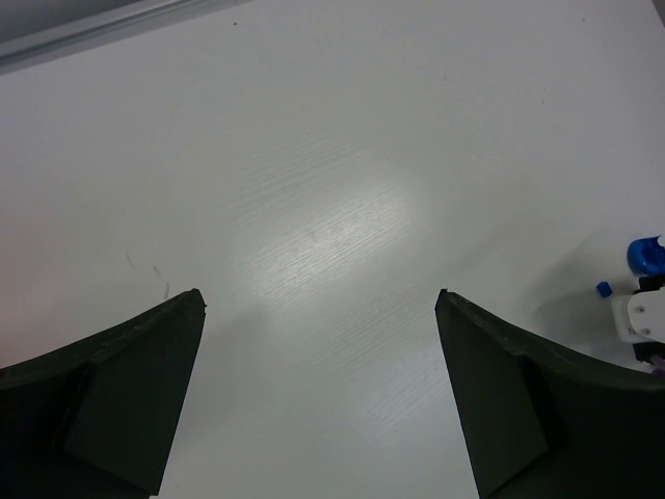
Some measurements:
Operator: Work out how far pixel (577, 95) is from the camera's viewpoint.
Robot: Roughly 51.0 cm.
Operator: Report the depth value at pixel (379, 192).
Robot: Roughly 40.8 cm.
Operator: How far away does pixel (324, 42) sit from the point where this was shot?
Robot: Roughly 40.8 cm.
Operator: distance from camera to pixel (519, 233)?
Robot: Roughly 45.6 cm.
